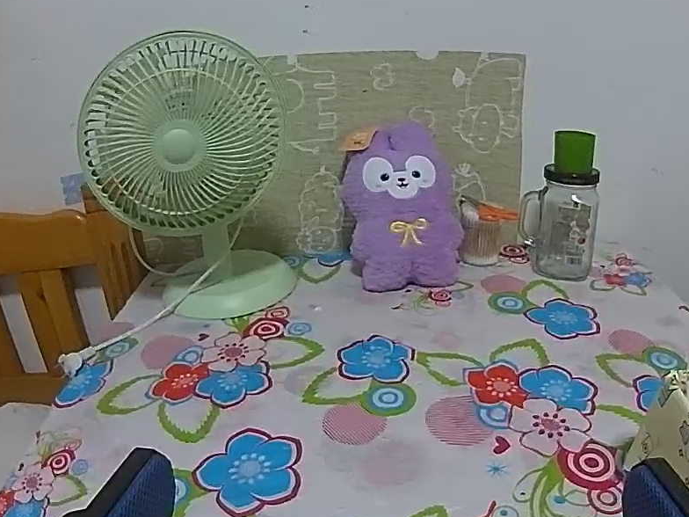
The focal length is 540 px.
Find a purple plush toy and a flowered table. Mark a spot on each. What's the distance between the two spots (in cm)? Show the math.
Purple plush toy: pixel (403, 210), depth: about 65.2 cm
Flowered table: pixel (355, 433), depth: about 43.1 cm
Gap across the image: about 22.1 cm
Depth gap = 65.2 - 43.1 = 22.1 cm
Distance = sqrt(gap across the image^2 + depth gap^2) = sqrt(22.1^2 + 22.1^2) = 31.3 cm
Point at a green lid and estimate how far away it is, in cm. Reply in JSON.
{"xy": [574, 154], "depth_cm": 62.7}
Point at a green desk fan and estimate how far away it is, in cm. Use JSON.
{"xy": [188, 160], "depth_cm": 48.9}
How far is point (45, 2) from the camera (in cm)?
57.3
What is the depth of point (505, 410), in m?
0.452
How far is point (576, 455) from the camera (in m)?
0.397
